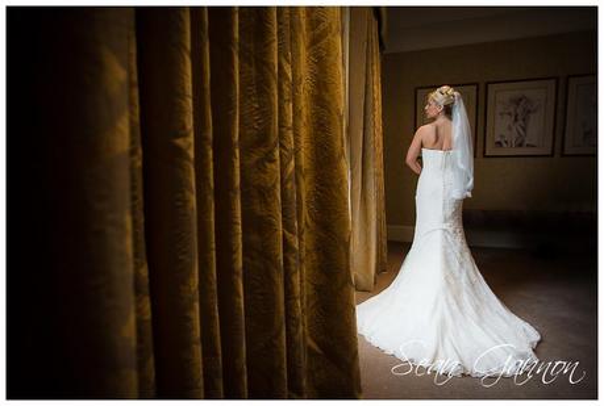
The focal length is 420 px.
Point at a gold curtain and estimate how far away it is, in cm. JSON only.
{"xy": [179, 204], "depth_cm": 191.5}
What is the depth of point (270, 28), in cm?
228.4
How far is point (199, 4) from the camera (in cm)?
201.2
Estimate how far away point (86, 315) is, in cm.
160.6
